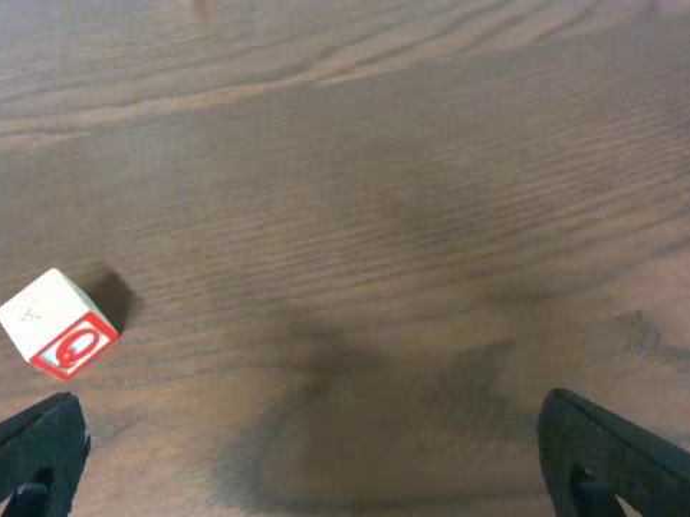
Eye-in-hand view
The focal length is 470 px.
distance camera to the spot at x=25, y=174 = 25.7 cm
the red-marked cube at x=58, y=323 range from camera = 18.0 cm
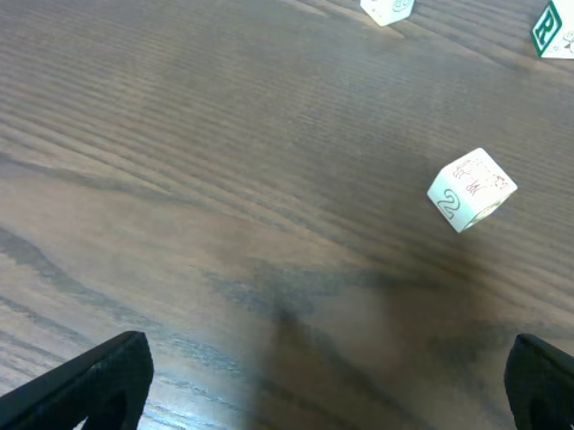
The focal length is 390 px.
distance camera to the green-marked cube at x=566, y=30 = 25.6 cm
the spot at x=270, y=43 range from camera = 28.1 cm
